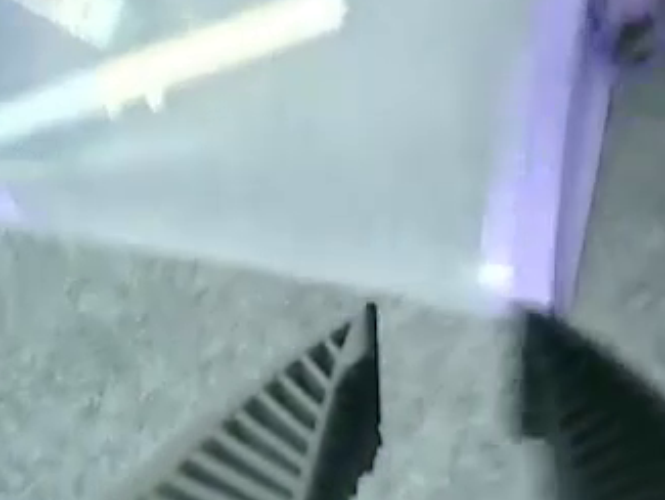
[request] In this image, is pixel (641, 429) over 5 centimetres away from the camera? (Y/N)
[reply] Y
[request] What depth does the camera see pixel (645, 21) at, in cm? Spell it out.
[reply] twenty-two centimetres
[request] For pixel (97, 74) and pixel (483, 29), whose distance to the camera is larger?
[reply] pixel (97, 74)
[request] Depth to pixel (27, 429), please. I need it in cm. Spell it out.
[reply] thirty centimetres
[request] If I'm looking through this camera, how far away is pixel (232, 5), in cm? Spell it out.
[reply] twenty-seven centimetres
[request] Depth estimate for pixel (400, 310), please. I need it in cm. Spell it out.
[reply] twenty-five centimetres
